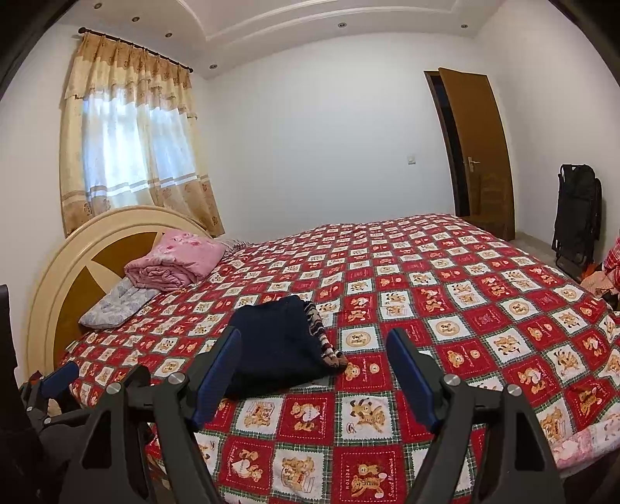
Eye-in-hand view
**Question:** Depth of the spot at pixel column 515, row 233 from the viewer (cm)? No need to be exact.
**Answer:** 213 centimeters.

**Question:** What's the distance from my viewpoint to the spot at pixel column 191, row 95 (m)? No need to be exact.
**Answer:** 1.74 meters.

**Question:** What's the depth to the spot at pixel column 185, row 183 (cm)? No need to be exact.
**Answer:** 173 centimeters.

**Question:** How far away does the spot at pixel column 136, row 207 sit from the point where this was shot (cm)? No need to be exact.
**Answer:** 122 centimeters.

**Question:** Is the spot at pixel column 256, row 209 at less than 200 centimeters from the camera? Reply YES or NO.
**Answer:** NO.

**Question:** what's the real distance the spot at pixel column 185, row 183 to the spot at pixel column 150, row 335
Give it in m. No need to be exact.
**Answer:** 1.52 meters.

